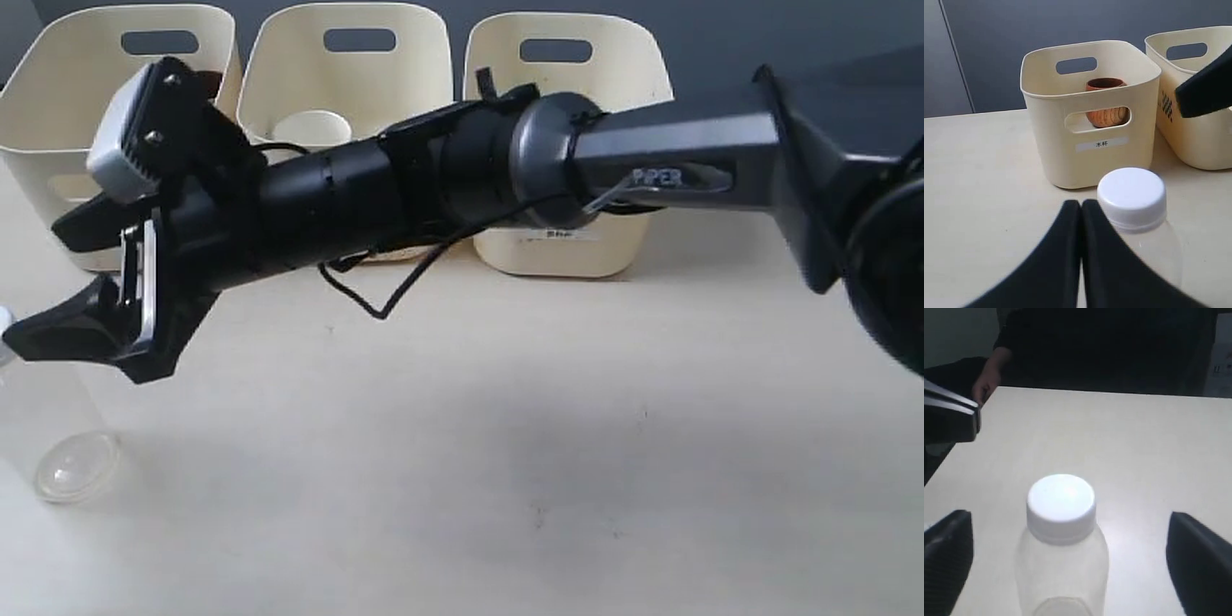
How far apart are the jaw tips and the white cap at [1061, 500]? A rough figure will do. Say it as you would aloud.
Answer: five centimetres
